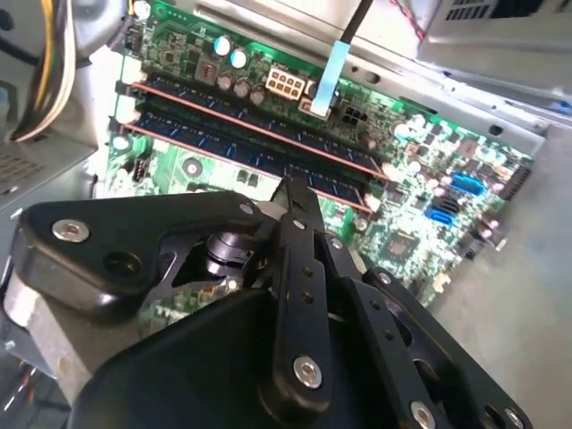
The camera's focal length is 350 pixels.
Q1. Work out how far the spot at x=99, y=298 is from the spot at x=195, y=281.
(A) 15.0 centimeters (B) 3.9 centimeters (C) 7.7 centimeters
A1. B

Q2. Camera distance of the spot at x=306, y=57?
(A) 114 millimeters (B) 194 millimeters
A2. B

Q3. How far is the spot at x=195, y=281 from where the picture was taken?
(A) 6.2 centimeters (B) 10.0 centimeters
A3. B

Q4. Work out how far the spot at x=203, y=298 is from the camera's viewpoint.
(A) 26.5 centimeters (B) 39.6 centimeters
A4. A

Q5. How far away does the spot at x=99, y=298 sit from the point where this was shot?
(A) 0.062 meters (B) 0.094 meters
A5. A

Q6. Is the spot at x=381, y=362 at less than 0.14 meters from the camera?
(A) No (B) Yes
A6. B

